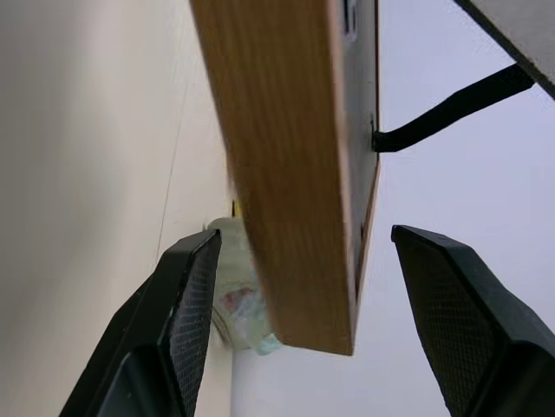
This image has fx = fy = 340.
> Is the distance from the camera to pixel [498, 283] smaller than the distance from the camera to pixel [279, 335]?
yes
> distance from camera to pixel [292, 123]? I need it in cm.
~7.2 cm
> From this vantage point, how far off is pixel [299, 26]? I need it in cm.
~6.1 cm
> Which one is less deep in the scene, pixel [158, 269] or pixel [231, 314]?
pixel [158, 269]
